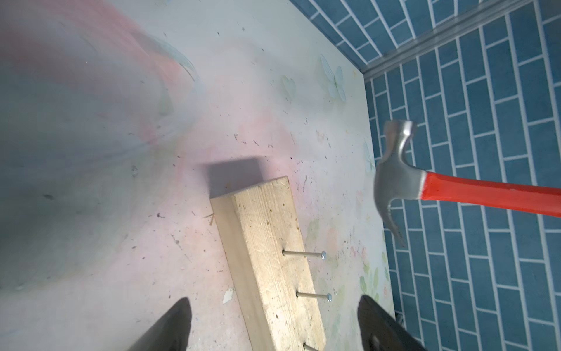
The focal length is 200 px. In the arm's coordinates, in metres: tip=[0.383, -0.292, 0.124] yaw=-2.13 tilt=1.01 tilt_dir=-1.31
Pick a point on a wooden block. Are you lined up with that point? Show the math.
Wooden block: pixel (258, 224)
Going straight down, the gripper lands at: (180, 270)
Error right in the image: about 0.053 m
Error up in the image: about 0.036 m
Image right, in the arm's axes = (cos(yaw), sin(yaw)) = (cos(-2.13), sin(-2.13)) = (-0.531, -0.848)
Image up, in the arm's axes = (-sin(yaw), cos(yaw)) = (0.848, -0.531)
Move = error right * image right + error up * image up = 0.053 * (-0.531, -0.848) + 0.036 * (0.848, -0.531) = (0.002, -0.064) m
Target = tip + move = (0.383, -0.292) + (0.002, -0.064) = (0.385, -0.356) m
Length of the move = sqrt(0.002^2 + (-0.064)^2) = 0.064 m
Lined up (within 0.02 m)? 0.064 >= 0.02, so no
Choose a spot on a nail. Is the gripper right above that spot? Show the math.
Nail: pixel (299, 294)
Going straight down, the gripper lands at: (180, 270)
Error right in the image: about 0.113 m
Error up in the image: about -0.033 m
Image right, in the arm's axes = (cos(yaw), sin(yaw)) = (cos(-2.13), sin(-2.13)) = (-0.531, -0.848)
Image up, in the arm's axes = (-sin(yaw), cos(yaw)) = (0.848, -0.531)
Move = error right * image right + error up * image up = 0.113 * (-0.531, -0.848) + (-0.033) * (0.848, -0.531) = (-0.088, -0.078) m
Target = tip + move = (0.383, -0.292) + (-0.088, -0.078) = (0.295, -0.370) m
Length of the move = sqrt((-0.088)^2 + (-0.078)^2) = 0.118 m
Lined up (within 0.02 m)? 0.118 >= 0.02, so no
